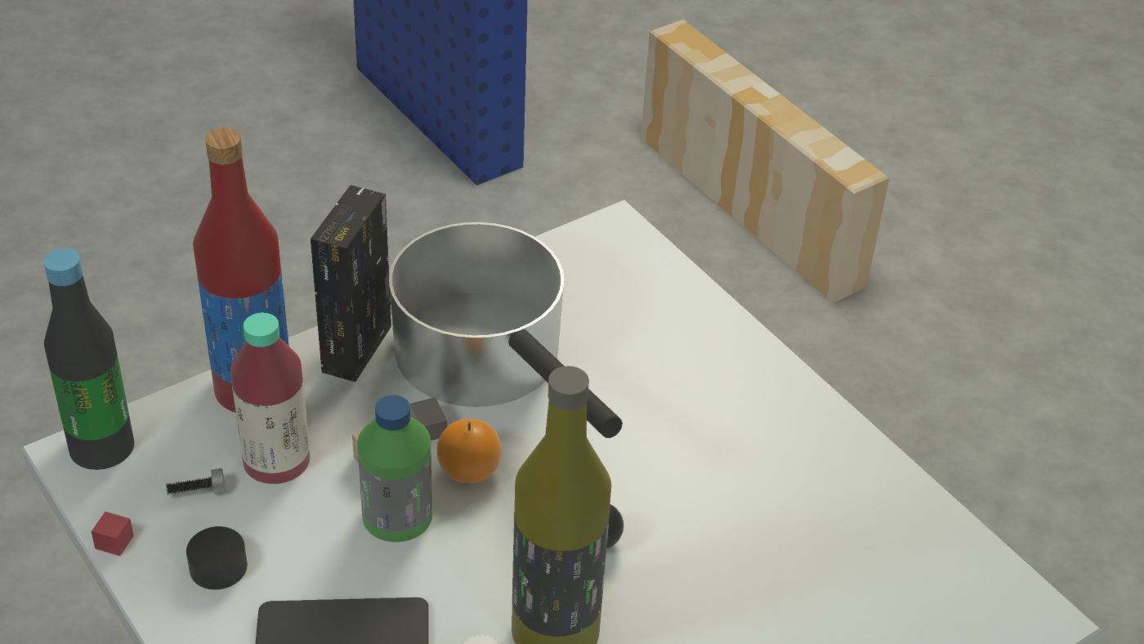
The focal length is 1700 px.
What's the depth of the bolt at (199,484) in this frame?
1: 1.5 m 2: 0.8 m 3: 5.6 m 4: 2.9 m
1

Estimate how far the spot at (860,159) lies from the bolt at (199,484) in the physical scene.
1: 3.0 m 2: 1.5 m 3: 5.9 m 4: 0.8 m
2

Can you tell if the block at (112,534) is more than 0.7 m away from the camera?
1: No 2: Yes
2

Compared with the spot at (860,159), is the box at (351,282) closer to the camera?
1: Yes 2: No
1

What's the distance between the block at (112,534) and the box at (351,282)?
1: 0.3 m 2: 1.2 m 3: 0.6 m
1

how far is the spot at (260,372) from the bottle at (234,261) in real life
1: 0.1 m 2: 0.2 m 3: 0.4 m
1

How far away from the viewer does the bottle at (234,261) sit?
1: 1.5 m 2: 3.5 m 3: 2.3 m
1

